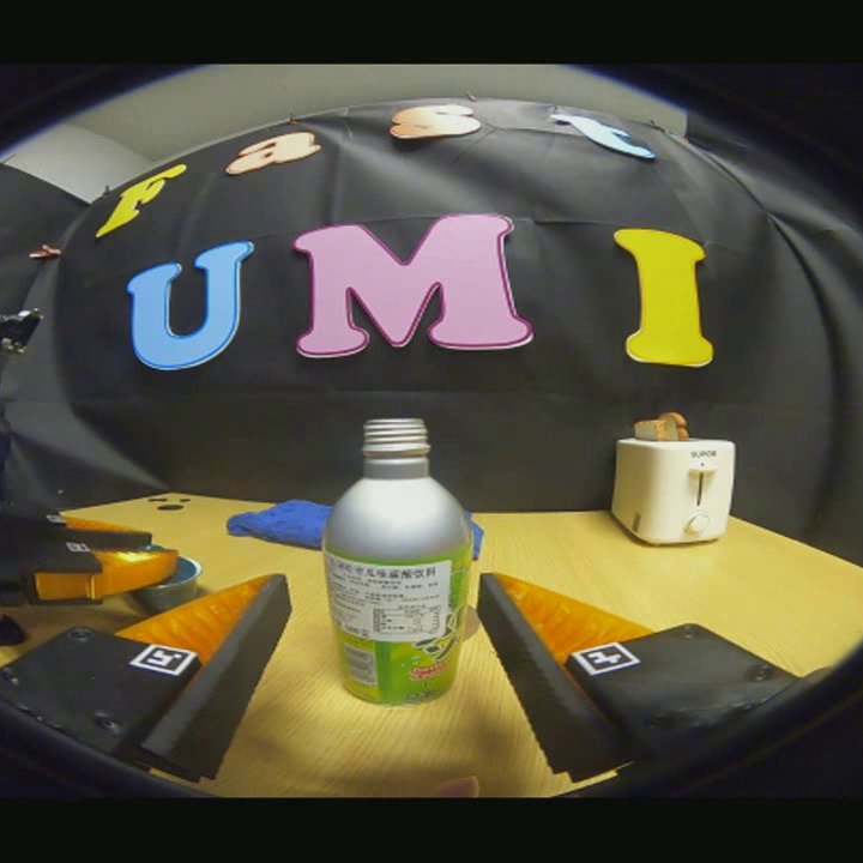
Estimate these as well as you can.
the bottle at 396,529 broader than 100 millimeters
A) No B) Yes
A
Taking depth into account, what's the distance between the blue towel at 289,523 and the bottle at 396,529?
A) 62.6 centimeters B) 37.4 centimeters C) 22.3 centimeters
B
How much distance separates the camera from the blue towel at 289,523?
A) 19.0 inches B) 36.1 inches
A
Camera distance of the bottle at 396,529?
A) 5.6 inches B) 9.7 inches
A
